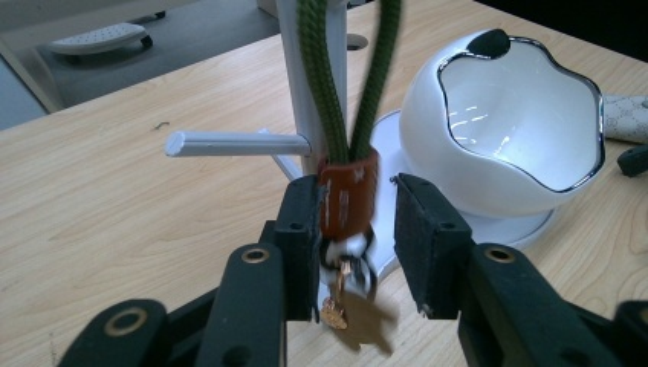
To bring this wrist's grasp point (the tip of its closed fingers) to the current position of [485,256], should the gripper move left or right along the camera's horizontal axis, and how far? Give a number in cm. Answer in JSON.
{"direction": "right", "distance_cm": 2.5}

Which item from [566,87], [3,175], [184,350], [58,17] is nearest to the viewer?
[184,350]

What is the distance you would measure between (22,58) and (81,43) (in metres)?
0.43

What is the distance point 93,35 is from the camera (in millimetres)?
1521

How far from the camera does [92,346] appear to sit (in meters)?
0.05

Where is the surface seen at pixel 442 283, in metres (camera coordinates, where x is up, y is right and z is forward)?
(-0.024, 0.028, 0.078)

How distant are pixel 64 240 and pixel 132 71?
151.0 centimetres

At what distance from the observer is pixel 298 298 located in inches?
3.07

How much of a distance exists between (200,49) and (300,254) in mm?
1761

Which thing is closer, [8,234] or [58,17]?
[8,234]

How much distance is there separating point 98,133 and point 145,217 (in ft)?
0.46

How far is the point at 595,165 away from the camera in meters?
0.20

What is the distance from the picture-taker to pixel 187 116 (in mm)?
358

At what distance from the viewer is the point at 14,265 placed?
0.24 metres

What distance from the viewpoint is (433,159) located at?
0.699 feet

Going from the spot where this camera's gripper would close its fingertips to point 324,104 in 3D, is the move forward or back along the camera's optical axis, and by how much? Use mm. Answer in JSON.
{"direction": "back", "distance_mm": 27}

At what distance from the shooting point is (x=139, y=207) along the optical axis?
10.94 inches

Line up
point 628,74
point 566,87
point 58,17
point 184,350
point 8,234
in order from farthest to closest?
point 58,17
point 628,74
point 8,234
point 566,87
point 184,350

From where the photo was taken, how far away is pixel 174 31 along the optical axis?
1.74m

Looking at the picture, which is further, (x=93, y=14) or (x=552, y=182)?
(x=93, y=14)

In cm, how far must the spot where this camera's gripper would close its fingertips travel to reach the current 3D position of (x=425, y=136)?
11.8

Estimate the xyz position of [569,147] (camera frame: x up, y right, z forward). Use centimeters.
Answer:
(2.6, 17.4, 23.3)

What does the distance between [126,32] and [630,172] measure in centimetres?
187.2

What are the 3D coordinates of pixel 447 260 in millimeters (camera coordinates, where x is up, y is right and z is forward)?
(-18, 28, 76)

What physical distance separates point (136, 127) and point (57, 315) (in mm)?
197

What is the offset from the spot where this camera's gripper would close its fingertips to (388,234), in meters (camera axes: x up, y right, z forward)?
(-0.030, 0.038, 0.129)

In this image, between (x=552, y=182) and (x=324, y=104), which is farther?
(x=552, y=182)
